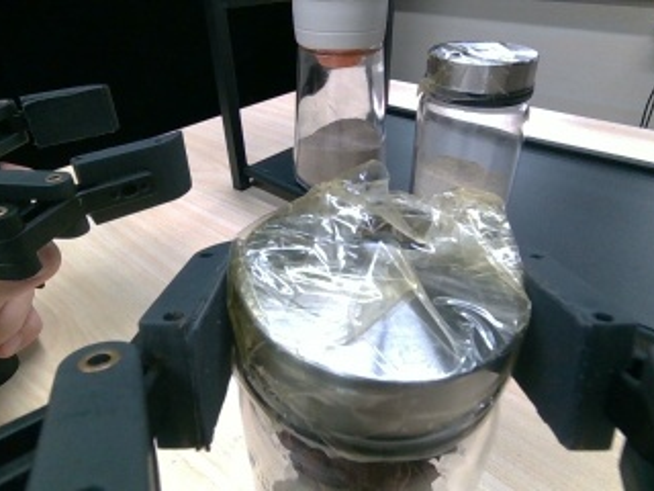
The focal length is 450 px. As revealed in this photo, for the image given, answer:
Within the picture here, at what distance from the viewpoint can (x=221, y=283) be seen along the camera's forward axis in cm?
8.2

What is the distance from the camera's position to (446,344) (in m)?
0.069

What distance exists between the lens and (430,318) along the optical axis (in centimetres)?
7.3

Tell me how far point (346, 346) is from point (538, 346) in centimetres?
3.7

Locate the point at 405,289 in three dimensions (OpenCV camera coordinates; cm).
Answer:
(1.4, 0.8, 7.8)

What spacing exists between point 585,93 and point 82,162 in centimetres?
179.7

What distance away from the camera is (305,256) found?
85 millimetres

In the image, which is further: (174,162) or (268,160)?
(268,160)

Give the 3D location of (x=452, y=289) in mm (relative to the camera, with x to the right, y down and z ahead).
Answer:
(22, 8, 79)

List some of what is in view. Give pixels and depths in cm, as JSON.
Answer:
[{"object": "lid", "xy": [370, 356], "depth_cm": 6.7}]

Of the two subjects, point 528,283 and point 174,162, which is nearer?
point 528,283

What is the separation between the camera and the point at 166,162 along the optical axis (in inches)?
5.81

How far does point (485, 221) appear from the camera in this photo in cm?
9.5

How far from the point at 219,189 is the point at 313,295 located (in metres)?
0.280

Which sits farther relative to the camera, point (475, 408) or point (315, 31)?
point (315, 31)

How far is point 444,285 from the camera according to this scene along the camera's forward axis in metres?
0.079

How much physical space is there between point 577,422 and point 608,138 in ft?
1.410

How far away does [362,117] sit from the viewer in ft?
0.869
